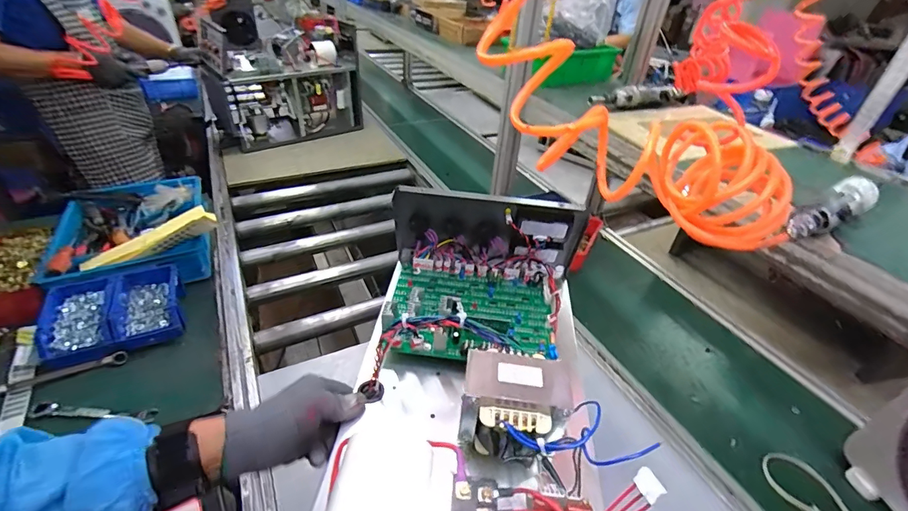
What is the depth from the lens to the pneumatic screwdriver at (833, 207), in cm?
49.2
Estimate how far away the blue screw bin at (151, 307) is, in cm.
79.1
